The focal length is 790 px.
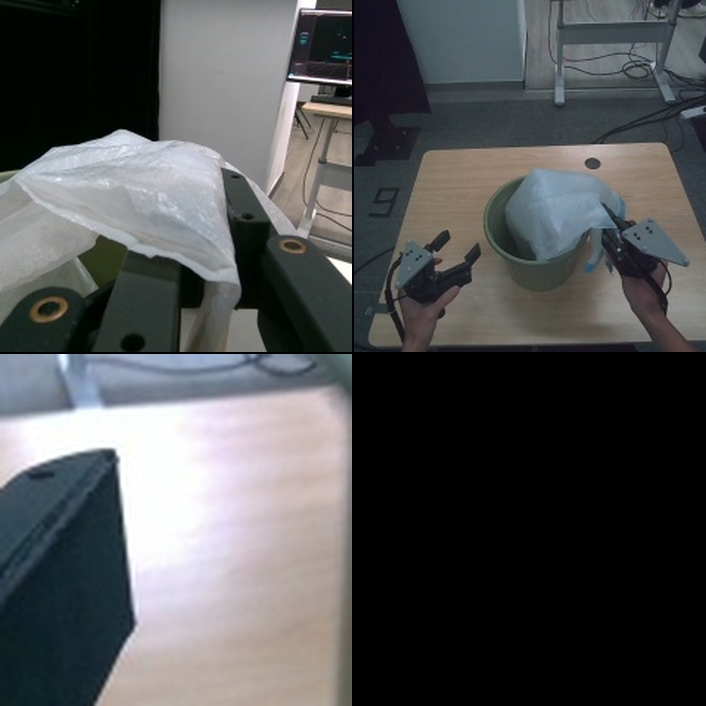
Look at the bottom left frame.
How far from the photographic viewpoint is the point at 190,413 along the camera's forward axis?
0.594 meters

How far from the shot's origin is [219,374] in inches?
85.44

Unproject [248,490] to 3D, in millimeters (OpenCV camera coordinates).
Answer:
(48, -25, 503)

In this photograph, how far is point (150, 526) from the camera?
1.539 ft

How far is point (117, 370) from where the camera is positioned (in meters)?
2.178

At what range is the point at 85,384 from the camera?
78.38 inches

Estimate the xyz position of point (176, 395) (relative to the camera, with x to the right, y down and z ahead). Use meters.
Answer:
(0.009, -0.342, 2.047)

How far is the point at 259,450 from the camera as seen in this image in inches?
21.65

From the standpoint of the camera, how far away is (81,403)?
1.930 m

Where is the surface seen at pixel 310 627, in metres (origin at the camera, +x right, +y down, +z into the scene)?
(0.069, 0.050, 0.395)

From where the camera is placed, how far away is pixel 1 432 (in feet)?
1.843

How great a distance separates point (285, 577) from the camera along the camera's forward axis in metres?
0.429
